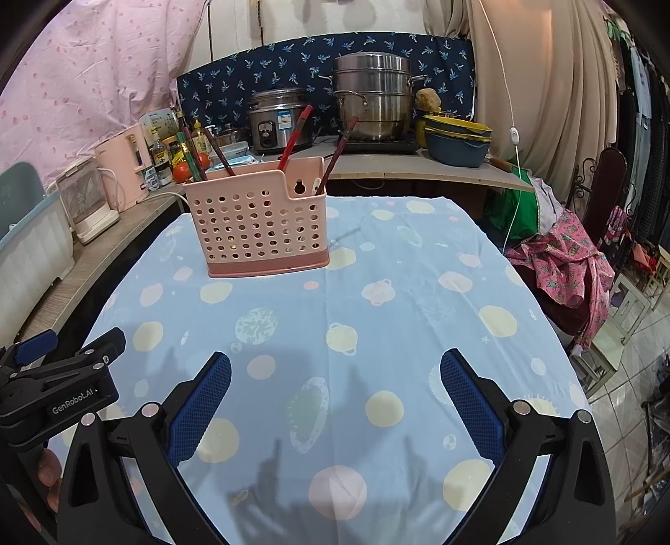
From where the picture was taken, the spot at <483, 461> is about 6 in away.
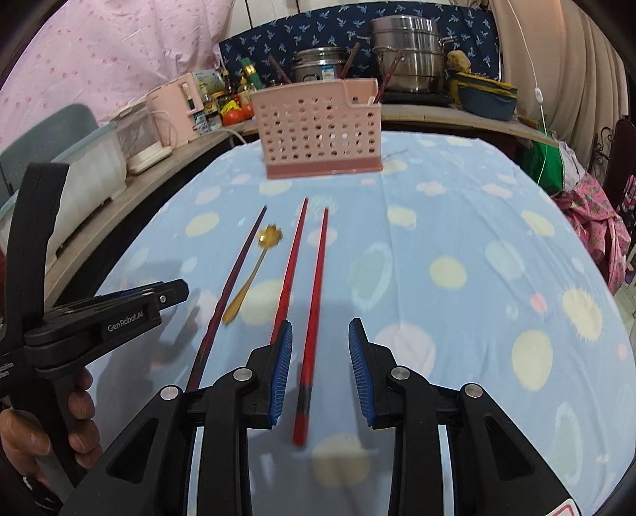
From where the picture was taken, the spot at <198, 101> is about 24 in away.
